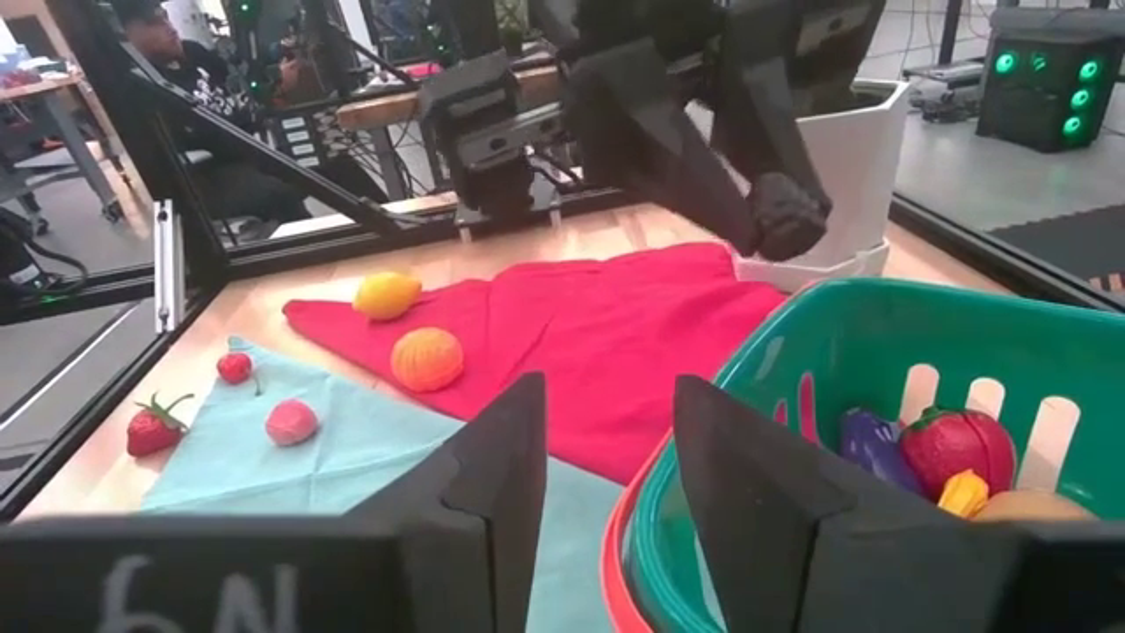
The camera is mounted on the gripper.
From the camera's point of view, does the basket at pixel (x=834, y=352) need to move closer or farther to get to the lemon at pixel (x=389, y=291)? farther
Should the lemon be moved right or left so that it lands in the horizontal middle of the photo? right
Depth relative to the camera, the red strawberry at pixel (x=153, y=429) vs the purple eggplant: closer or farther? farther
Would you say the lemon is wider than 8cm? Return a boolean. false
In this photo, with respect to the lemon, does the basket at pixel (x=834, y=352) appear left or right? right
